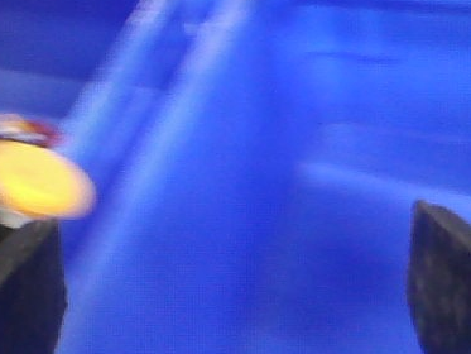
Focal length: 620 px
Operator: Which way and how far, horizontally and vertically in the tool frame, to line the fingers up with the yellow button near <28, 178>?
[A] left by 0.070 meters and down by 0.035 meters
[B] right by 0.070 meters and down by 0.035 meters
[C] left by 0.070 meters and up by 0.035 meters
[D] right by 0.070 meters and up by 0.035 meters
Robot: A
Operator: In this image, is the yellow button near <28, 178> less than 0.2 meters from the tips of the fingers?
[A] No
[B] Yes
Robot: B
